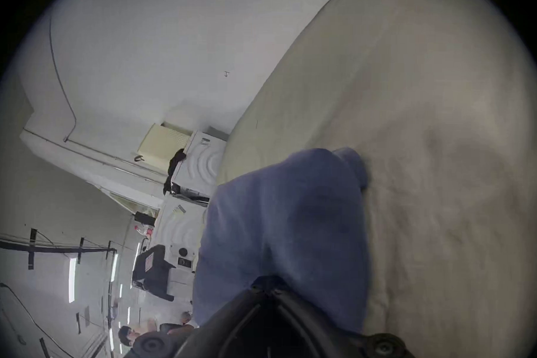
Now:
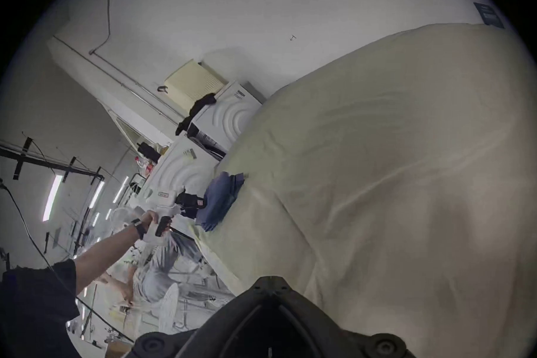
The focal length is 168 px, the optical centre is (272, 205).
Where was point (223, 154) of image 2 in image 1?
[208, 199]
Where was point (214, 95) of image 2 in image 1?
[183, 150]
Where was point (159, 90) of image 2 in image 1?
[136, 160]
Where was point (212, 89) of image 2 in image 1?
[180, 145]
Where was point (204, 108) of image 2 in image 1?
[178, 165]
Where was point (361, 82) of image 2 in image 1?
[269, 100]
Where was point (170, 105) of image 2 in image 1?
[152, 170]
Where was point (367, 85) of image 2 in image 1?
[271, 102]
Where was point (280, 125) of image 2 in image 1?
[230, 165]
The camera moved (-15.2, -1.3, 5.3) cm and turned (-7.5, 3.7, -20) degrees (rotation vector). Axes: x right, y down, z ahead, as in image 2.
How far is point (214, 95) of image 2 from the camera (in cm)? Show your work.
Same point in image 1: (183, 150)
Lens distortion: too large to triangulate
Depth by eye ≈ 107.5 cm
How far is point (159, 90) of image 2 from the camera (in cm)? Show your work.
Same point in image 1: (136, 160)
Lens distortion: too large to triangulate
Depth by eye ≈ 106.6 cm
